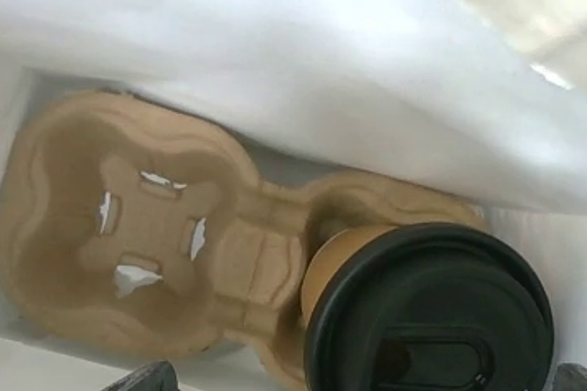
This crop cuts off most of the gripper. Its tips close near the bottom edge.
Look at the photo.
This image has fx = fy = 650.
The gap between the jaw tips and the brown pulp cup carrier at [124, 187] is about 0.170 meters.
